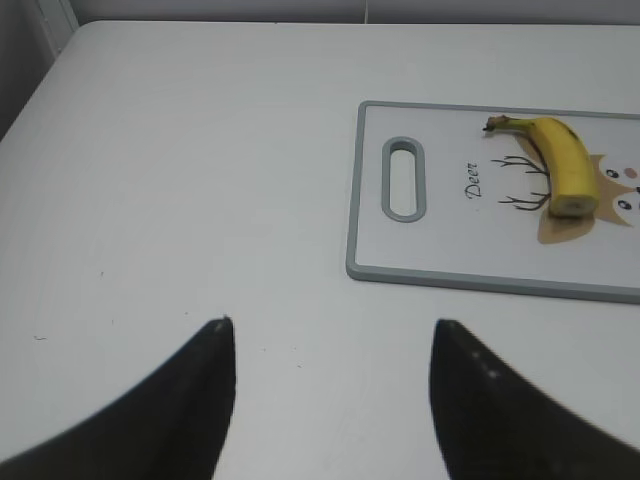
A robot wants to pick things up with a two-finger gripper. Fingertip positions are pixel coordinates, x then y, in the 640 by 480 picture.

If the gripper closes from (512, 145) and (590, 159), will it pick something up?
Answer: Yes

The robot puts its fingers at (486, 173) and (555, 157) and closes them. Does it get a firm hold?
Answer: No

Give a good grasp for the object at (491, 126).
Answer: [[525, 210], [600, 179]]

